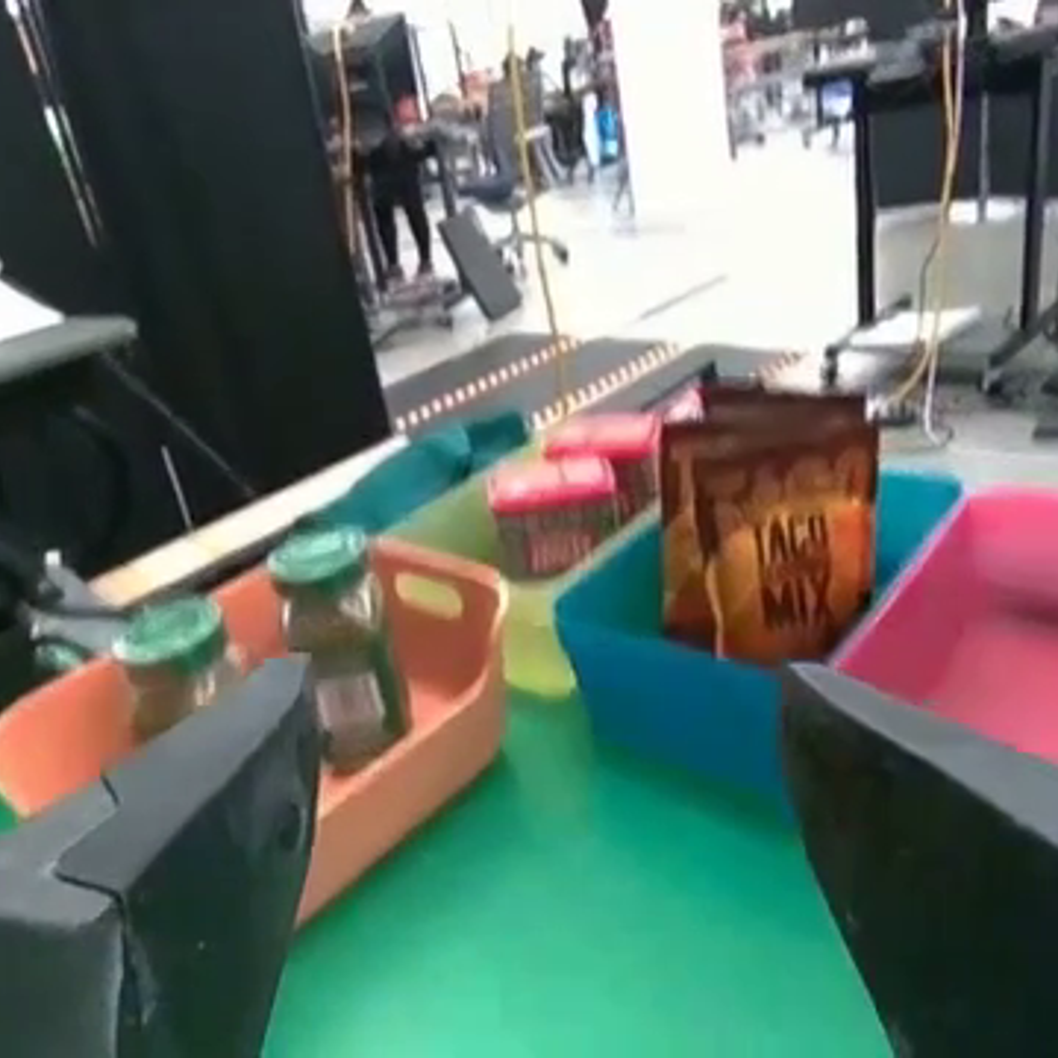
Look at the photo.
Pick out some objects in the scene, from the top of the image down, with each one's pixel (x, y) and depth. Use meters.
1. computer monitor: [377, 63]; 4.516 m
2. red-lidded container: [627, 442]; 0.534 m
3. brown taco mix packet: [768, 504]; 0.403 m
4. red-lidded container: [551, 515]; 0.502 m
5. light green plastic bin: [459, 521]; 0.566 m
6. glass jar with green lid: [333, 603]; 0.408 m
7. glass jar with green lid: [177, 656]; 0.364 m
8. blue plastic bin: [645, 695]; 0.401 m

